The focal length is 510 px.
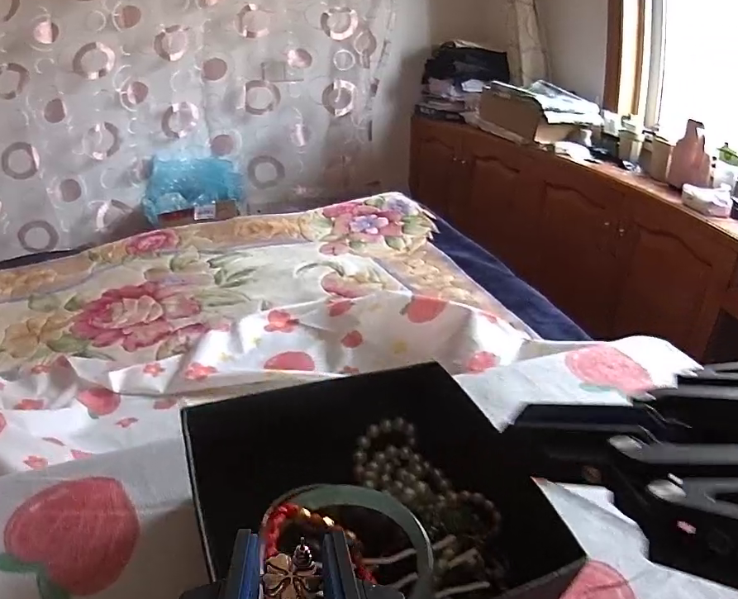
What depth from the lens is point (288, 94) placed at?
6.341 ft

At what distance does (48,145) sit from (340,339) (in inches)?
58.78

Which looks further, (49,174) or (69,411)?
(49,174)

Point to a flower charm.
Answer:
(293, 574)

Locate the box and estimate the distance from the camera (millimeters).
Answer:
(533, 593), 146 millimeters

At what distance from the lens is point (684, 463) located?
0.343 feet

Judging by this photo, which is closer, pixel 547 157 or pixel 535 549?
pixel 535 549

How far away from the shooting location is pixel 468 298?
1.074 m

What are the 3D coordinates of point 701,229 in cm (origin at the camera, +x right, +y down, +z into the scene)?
(87.3, -23.7, 112.7)

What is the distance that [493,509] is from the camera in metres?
0.204

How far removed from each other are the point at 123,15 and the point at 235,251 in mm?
1155

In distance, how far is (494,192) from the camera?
1.872 meters

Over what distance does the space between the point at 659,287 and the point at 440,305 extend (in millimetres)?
858

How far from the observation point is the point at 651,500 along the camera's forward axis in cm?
9.8

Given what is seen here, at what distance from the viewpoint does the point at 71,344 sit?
837mm

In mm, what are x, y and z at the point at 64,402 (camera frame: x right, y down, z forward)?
(-461, 140, 663)

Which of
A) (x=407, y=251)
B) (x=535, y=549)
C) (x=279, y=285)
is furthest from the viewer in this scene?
(x=407, y=251)

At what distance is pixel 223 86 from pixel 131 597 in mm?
1975

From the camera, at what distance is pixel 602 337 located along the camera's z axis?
150.2 centimetres
